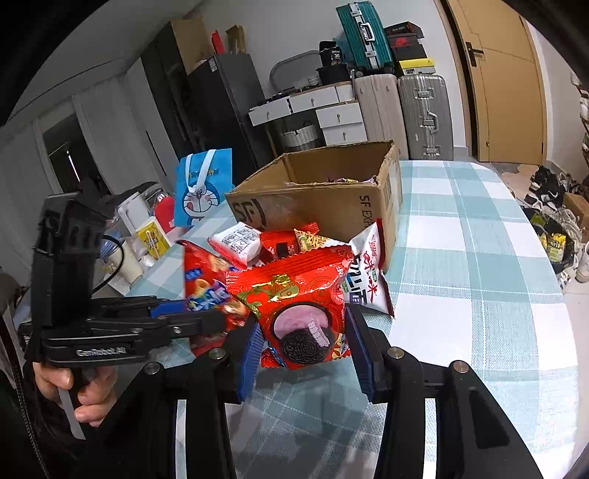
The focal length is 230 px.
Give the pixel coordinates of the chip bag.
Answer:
[206,283]

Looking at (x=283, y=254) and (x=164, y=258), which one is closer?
(x=283, y=254)

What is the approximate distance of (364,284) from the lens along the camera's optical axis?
192 millimetres

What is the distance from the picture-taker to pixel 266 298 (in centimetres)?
11.5

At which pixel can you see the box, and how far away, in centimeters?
(323,195), 22.2 centimeters

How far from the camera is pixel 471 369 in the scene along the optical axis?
0.061 meters

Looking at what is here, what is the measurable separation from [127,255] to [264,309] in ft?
2.558

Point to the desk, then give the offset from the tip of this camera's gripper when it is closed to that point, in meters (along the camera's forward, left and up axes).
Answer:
(478, 258), offset (0.094, -0.216, 0.033)

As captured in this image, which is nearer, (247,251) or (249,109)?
(247,251)

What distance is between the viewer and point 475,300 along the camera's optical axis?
0.604 feet

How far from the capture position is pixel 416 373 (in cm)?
6.5

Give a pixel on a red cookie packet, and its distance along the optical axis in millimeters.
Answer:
(295, 294), 115 millimeters

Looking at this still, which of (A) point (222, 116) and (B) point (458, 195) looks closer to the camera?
(B) point (458, 195)

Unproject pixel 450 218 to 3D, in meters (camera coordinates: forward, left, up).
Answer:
(0.299, -0.227, 0.058)

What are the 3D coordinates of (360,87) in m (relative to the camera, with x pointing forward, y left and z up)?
(1.490, -0.475, 1.424)

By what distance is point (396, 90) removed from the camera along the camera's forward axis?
4.525 ft

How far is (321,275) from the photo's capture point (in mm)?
123

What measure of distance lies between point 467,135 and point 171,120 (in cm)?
393.0

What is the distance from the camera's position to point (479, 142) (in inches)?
60.02

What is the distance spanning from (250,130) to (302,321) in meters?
2.620

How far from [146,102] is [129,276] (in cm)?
365.7
